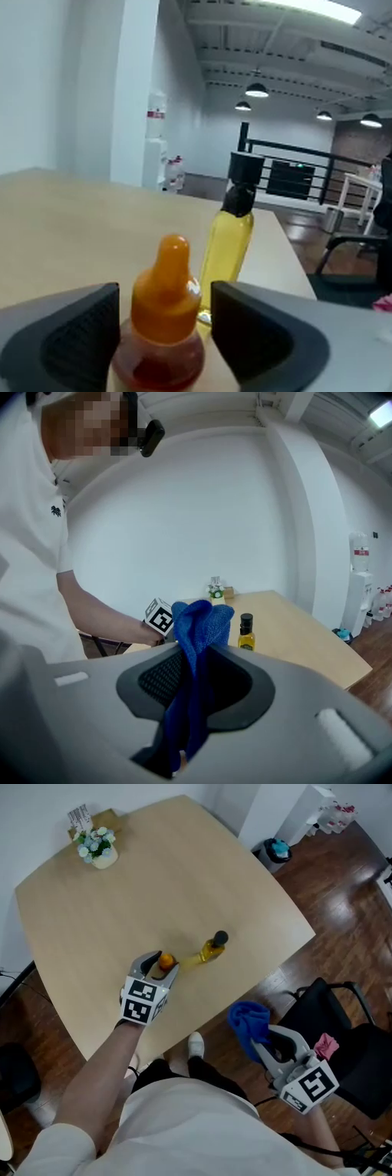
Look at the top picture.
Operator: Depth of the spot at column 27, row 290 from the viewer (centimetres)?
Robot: Maybe 20.5 centimetres.
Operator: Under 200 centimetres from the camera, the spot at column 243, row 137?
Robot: no
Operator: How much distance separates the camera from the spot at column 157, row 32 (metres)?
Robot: It's 1.889 metres away.
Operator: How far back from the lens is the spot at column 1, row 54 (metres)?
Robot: The depth is 0.423 metres.
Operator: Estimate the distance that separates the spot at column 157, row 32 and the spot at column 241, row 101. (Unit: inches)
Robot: ~121.7 inches
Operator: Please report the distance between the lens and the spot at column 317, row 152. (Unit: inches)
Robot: That's 120.6 inches.
